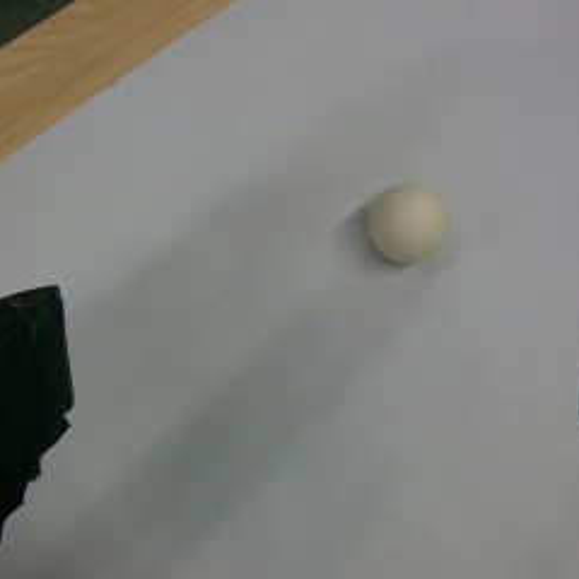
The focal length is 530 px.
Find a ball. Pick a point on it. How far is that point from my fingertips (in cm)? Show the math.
Where the fingertips would meet: pixel (322, 324), depth ≈ 11.4 cm
Ball: pixel (408, 223), depth ≈ 24.8 cm
Ahead = object depth - fingertip depth = 24.8 - 11.4 = 13.4 cm
Right of the fingertips ≈ 5.3 cm
Down from the fingertips ≈ -3.9 cm
Total distance = √(ahead² + right² + down²) = √(13.4² + 5.3² + (-3.9)²) = 14.9 cm
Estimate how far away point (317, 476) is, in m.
0.240
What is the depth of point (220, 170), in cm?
29.9
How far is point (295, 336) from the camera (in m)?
0.264
